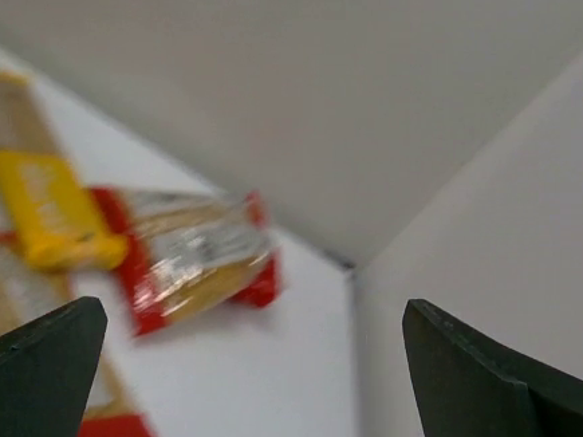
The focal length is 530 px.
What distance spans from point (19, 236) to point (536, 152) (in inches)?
21.02

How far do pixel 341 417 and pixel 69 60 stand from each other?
21.54 inches

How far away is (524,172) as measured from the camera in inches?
23.46

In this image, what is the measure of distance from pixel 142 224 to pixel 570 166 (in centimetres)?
42.6

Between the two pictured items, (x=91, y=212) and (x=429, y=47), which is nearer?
(x=91, y=212)

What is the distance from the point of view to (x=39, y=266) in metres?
0.415

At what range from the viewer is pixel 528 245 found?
0.526 metres

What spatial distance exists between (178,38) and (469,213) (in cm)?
41.3

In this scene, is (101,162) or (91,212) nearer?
(91,212)

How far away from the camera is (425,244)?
688mm

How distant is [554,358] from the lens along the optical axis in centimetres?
42.8

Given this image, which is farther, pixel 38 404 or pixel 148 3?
pixel 148 3

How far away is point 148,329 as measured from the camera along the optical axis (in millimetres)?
444

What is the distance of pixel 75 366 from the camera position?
127 mm

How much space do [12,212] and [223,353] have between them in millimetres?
228

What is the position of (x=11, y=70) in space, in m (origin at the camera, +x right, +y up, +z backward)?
(-0.340, 0.180, -0.630)

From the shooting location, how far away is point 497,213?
0.596 meters

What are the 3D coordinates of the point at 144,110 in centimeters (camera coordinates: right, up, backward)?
(-19.7, 14.3, -70.1)

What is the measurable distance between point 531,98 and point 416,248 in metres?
0.232

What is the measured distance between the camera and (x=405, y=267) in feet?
2.300

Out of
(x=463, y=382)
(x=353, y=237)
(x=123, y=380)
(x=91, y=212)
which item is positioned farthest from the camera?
(x=353, y=237)

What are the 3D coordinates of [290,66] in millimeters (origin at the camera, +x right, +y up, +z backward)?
(-2, 187, -659)

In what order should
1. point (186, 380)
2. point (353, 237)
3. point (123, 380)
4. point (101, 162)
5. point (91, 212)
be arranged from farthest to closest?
point (353, 237) → point (101, 162) → point (91, 212) → point (186, 380) → point (123, 380)
